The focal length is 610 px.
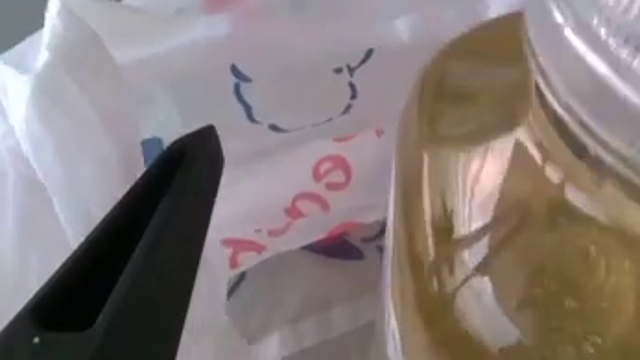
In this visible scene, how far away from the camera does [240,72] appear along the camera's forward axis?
14.2cm

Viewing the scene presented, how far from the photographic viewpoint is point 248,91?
144mm

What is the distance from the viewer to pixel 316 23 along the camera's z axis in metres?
0.149

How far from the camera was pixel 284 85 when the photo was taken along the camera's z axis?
0.146m

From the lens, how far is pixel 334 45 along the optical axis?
149mm

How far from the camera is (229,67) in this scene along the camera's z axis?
0.142 m

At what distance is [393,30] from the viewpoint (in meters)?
0.150

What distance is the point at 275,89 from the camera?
145 mm
